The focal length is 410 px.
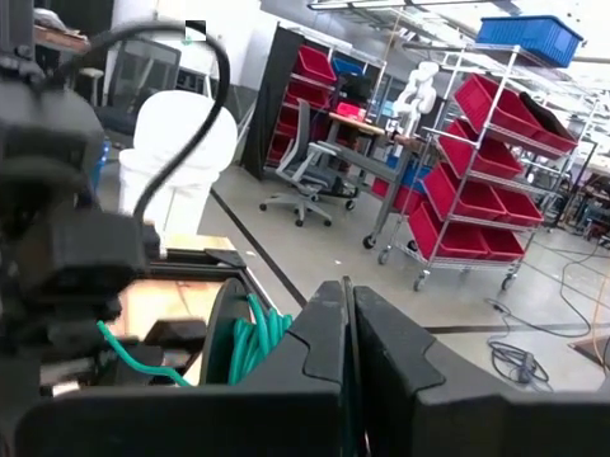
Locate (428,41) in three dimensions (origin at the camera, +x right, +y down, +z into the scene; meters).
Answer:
(1.630, -2.462, 5.364)

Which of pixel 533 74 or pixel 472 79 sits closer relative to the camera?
pixel 472 79

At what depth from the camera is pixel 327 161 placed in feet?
12.545

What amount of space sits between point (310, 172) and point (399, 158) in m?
0.788

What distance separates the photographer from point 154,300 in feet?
1.880

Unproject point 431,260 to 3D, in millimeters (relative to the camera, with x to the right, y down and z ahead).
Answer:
(925, 237, 2990)

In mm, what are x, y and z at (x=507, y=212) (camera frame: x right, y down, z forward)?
(1579, -123, 3168)

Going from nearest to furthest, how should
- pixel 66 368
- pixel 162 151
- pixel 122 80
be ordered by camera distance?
1. pixel 66 368
2. pixel 162 151
3. pixel 122 80

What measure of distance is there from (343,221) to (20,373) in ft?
13.064

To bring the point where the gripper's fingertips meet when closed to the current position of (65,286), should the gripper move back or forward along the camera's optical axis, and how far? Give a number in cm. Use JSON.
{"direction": "forward", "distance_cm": 9.0}

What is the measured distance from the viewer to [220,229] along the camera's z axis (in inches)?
119.53

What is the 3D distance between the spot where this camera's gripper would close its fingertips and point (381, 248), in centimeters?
356.4

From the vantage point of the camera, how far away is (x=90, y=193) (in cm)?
22.9

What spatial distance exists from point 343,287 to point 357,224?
4096mm

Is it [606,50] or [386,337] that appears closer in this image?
[386,337]

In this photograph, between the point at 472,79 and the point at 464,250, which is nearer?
the point at 472,79

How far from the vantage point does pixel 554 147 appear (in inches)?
123.38

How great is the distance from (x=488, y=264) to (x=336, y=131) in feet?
6.102

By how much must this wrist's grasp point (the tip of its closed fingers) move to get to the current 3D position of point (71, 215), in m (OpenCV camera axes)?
(-0.125, -0.026, 0.091)

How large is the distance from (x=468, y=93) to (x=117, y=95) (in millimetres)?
2741

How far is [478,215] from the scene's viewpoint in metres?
3.022

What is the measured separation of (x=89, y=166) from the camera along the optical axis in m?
0.228

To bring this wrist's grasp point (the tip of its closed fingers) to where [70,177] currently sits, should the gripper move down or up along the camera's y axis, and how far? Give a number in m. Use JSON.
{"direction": "up", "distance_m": 0.047}

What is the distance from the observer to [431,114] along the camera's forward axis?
10.858 feet

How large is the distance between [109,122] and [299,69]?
2.187 meters

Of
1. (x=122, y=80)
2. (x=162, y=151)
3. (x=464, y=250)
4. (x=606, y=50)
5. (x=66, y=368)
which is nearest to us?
(x=66, y=368)

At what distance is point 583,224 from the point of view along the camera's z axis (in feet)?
18.472
